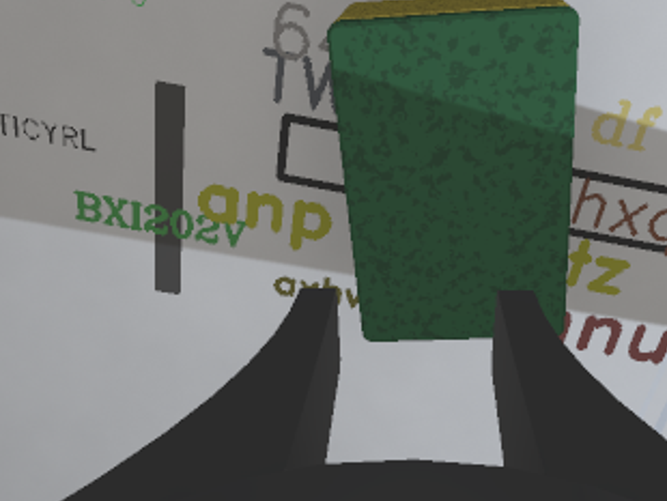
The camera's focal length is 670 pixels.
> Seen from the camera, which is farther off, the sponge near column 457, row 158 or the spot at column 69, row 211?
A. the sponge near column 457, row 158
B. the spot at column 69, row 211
B.
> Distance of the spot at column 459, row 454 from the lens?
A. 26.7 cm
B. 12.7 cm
A.
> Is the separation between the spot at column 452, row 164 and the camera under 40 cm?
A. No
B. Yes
B.
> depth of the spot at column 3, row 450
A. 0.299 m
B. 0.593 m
A.
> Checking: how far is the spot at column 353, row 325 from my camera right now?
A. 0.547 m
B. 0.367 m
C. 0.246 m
C.
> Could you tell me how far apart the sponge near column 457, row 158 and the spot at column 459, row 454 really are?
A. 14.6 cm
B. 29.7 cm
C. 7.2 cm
A.
